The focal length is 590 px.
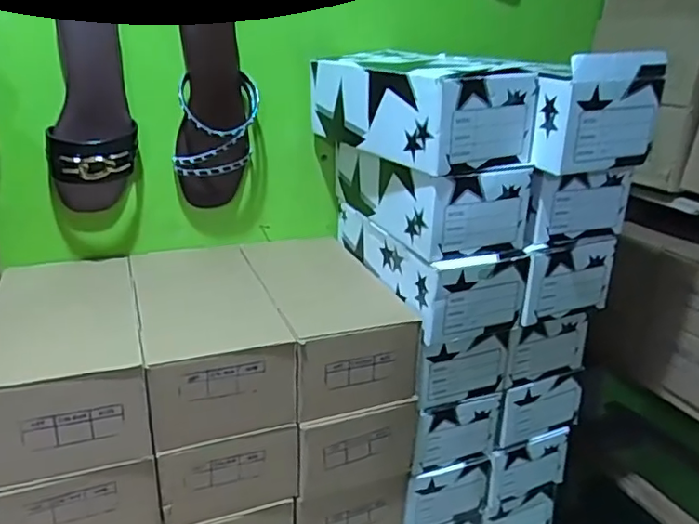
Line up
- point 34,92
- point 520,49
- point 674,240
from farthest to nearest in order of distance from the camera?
1. point 520,49
2. point 674,240
3. point 34,92

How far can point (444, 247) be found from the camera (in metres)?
0.603

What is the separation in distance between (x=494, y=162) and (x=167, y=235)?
0.422m

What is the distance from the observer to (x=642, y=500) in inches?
35.95

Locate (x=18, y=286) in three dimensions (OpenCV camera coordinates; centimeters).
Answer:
(-36.2, 2.7, 64.2)

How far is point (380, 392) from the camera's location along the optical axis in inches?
24.93

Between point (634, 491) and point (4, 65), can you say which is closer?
point (4, 65)

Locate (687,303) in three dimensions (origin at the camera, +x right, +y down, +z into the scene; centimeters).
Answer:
(46.1, 5.6, 80.2)

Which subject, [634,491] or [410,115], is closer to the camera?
[410,115]

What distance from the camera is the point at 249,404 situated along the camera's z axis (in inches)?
22.78

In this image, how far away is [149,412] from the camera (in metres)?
0.536

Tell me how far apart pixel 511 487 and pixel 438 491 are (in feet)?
0.377

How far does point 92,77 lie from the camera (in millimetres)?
646

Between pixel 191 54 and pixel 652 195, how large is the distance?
2.190 ft

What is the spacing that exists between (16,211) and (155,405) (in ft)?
1.040

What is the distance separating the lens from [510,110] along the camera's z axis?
58.3cm

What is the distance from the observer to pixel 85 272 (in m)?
0.691

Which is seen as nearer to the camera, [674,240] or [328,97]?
[328,97]

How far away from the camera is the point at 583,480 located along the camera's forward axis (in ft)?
3.828

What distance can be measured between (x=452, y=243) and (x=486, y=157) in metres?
0.093

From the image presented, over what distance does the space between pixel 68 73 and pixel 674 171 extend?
0.782m

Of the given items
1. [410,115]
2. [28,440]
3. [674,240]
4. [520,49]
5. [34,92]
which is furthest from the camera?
[520,49]

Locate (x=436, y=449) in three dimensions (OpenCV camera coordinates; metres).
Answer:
(0.104, 0.225, 0.706)
